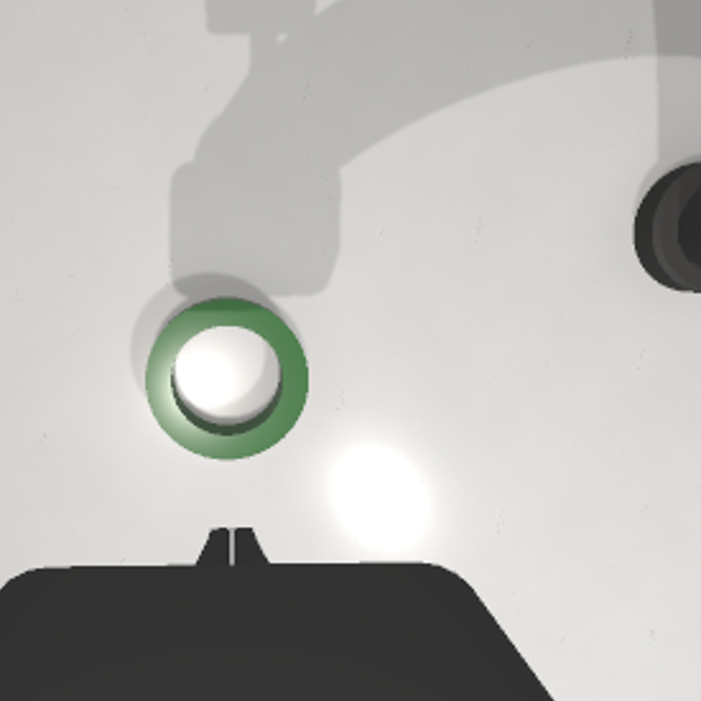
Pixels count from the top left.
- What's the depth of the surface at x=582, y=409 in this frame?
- 45.3 cm.
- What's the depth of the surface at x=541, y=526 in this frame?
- 46.2 cm.
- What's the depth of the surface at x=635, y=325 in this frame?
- 45.0 cm.
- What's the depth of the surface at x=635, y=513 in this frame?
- 47.8 cm.
